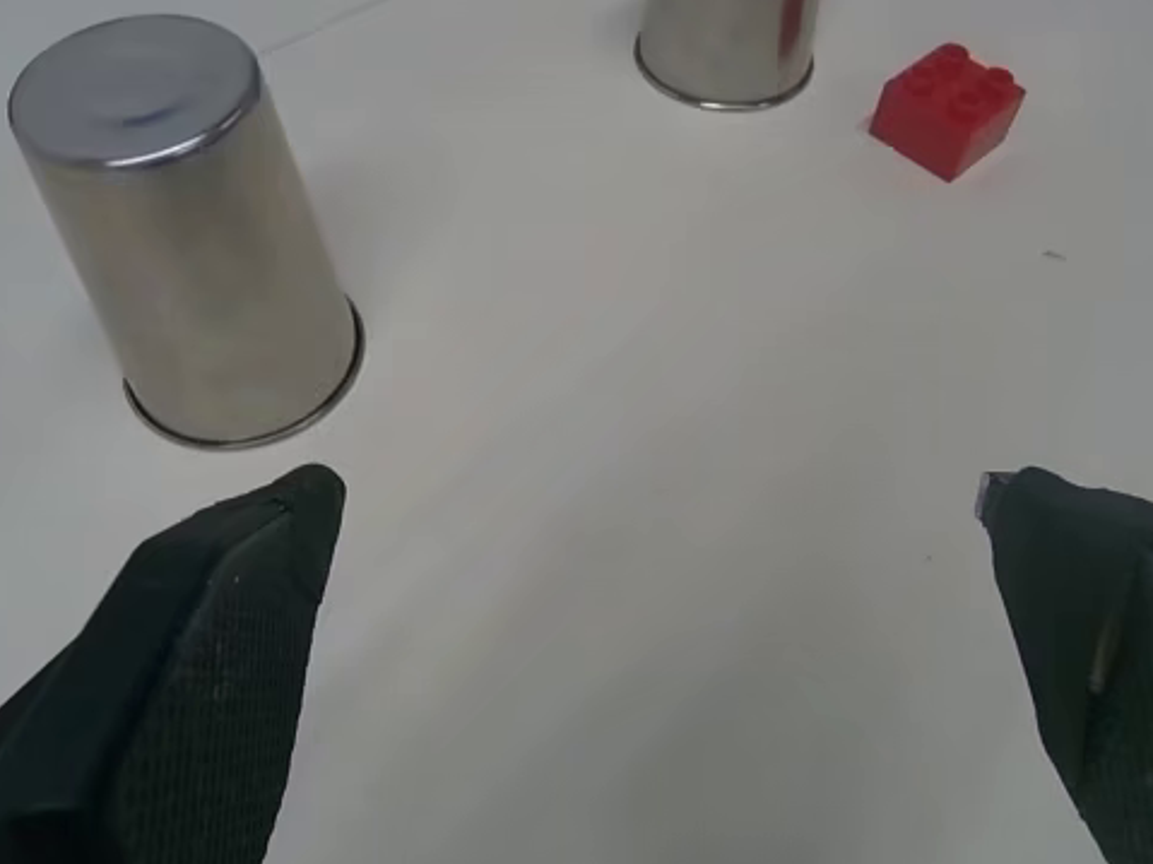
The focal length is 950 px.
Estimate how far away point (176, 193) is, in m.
0.185
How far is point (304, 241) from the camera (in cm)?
21.8
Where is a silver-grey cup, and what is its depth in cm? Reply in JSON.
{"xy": [143, 121], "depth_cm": 18.1}
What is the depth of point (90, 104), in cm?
18.2
